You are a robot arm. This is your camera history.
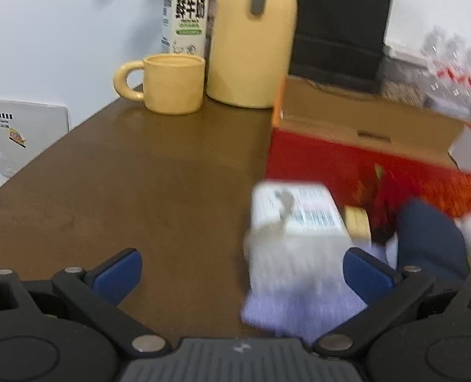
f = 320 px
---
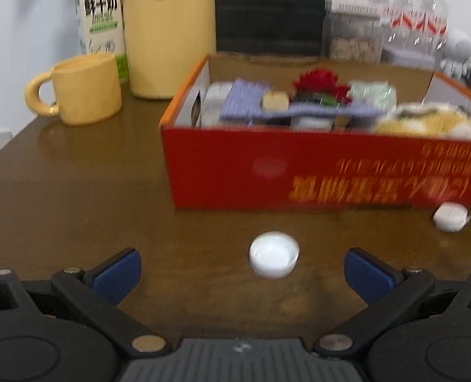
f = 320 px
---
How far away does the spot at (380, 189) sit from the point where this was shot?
~9 inches
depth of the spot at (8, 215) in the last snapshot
~9 inches
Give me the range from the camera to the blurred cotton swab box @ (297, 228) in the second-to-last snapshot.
~8 inches
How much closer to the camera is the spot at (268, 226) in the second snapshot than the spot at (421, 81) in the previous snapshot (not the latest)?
13 inches
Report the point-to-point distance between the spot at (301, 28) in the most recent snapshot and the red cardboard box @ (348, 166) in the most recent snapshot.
~16 inches
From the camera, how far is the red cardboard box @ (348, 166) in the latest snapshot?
~8 inches
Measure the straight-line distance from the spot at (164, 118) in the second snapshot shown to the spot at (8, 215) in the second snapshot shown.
~7 inches
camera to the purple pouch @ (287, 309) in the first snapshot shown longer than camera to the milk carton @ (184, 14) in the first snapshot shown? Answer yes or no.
no
